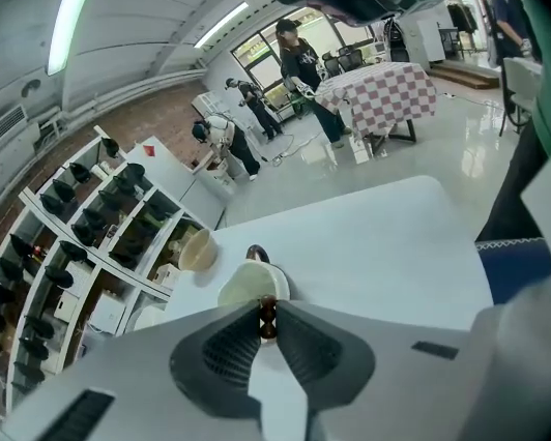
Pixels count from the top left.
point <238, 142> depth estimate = 2.59 m
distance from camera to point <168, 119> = 2.66 m
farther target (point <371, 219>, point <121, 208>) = point <121, 208>
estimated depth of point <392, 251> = 0.19 m
